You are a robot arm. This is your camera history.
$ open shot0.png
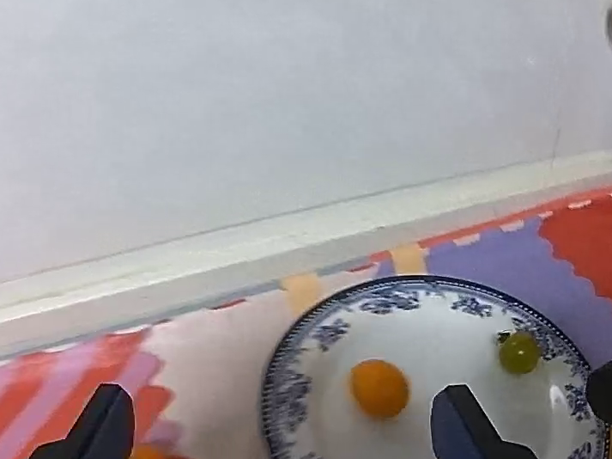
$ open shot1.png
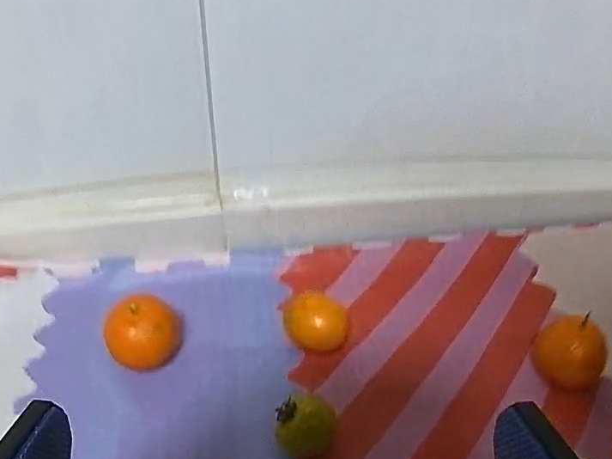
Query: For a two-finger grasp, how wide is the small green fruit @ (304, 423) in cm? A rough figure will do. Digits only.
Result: 3
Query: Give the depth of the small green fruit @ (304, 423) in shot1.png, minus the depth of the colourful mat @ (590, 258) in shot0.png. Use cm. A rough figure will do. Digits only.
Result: -19
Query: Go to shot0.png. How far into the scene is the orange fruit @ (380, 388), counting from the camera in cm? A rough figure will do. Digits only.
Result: 29
